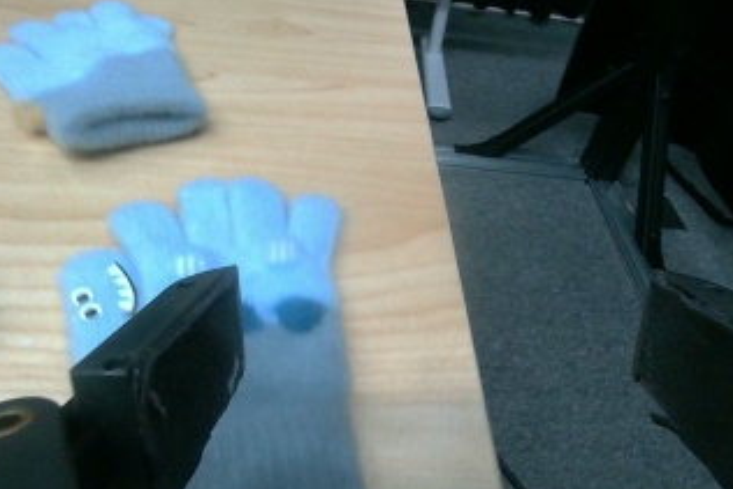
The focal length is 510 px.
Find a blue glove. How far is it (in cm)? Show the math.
Location: (86, 66)
Edge pixels: (18, 101), (177, 59)
Apparent span = √((177 - 18)² + (101 - 59)²) = 164 px
Real span ≈ 6.7 cm
Depth = focal length · real span / apparent span = 510 · 6.7 / 164 = 20.8 cm
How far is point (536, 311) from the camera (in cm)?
95.6
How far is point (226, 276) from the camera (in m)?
0.090
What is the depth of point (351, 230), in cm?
18.8
